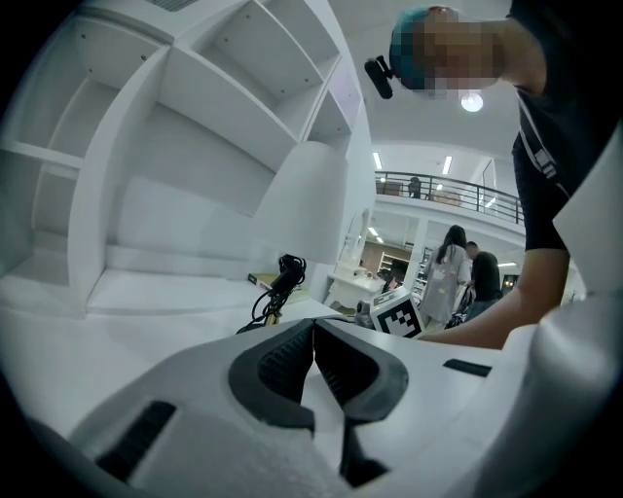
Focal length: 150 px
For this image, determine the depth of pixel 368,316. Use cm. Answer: 20.4 centimeters
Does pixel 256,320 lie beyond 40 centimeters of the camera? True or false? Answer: False
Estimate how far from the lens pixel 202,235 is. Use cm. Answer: 44.1 centimeters
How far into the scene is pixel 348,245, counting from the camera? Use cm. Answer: 154.8 centimeters
